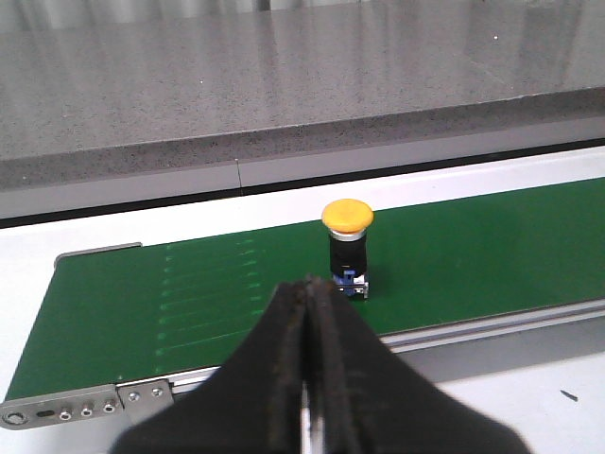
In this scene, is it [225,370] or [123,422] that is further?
[123,422]

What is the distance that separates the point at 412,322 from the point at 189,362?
6.48 inches

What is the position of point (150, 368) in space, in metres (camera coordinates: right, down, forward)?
(-0.107, 0.114, 0.328)

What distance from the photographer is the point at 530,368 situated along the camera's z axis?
0.385 metres

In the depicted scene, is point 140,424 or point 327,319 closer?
point 140,424

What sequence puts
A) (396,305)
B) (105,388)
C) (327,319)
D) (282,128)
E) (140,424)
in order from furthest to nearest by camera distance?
(282,128) → (396,305) → (105,388) → (327,319) → (140,424)

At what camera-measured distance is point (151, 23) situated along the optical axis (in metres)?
1.033

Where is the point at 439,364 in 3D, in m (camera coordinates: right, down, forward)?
(0.115, 0.134, 0.395)

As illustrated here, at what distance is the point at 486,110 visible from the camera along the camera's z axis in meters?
0.597

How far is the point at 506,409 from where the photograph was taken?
359mm

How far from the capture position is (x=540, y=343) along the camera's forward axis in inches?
15.94

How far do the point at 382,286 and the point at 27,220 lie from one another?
0.476 m

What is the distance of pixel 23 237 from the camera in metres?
0.573

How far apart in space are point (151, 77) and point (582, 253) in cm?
63.9

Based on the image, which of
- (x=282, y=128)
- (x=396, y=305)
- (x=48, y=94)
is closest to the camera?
(x=396, y=305)

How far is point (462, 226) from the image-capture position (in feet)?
1.420

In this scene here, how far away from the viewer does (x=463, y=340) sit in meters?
0.358

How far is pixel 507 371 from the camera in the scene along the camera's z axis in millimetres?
385

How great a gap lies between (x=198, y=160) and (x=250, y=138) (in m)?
0.072

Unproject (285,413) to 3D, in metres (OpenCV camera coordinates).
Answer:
(-0.003, 0.029, 0.066)

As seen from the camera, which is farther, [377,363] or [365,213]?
[365,213]

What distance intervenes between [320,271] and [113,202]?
1.124ft

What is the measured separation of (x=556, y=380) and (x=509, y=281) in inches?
3.46
